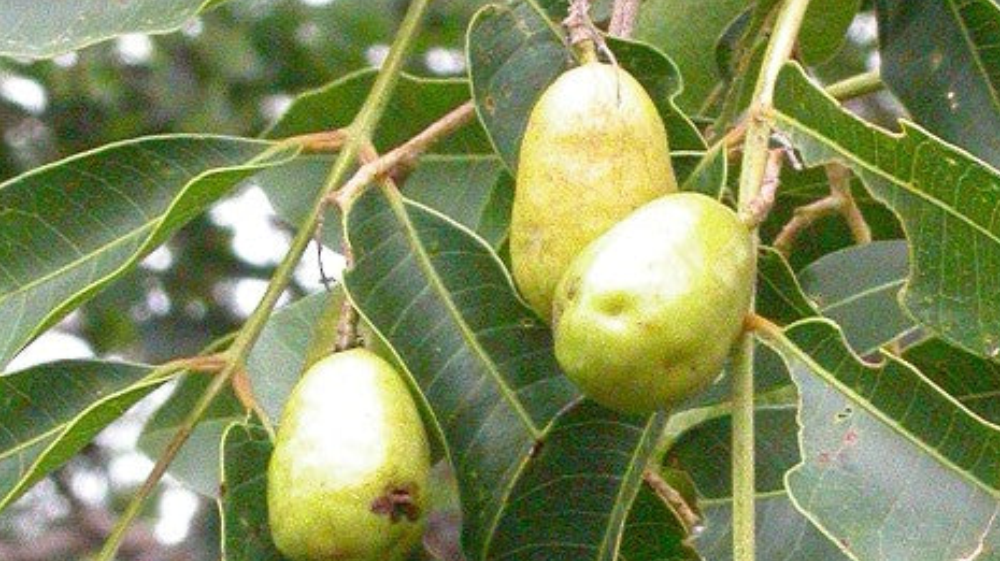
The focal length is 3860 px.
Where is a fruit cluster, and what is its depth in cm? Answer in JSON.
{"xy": [620, 353], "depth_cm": 44.5}
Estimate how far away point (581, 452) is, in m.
0.484
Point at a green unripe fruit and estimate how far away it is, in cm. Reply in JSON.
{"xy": [581, 173], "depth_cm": 47.0}
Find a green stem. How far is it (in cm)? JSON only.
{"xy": [332, 177], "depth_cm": 49.9}
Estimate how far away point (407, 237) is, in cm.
49.8
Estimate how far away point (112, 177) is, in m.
0.498
